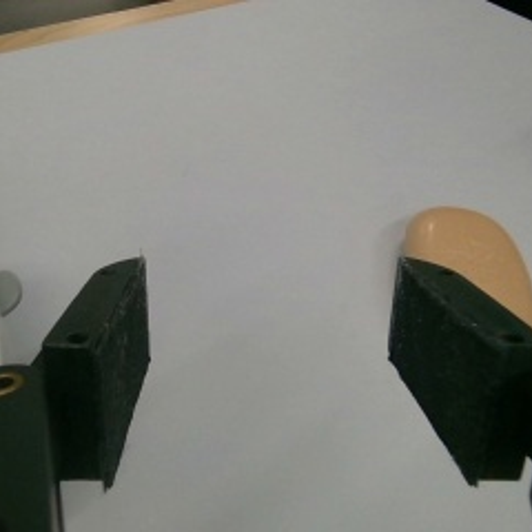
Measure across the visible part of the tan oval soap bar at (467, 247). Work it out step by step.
Physical size ≈ 6.0 cm
Edges: (415, 218), (530, 283)
Size in the image = √((530 − 415)² + (283 − 218)²) = 132 px
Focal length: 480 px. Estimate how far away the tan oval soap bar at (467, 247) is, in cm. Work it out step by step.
Depth = focal length × physical size / size in the image = 480 × 6.0 / 132 = 21.8 cm
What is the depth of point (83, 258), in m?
0.245
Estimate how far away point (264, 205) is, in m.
0.277
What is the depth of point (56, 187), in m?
0.279
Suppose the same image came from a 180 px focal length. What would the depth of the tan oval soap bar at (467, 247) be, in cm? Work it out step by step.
Depth = focal length × physical size / size in the image = 180 × 6.0 / 132 = 8.2 cm
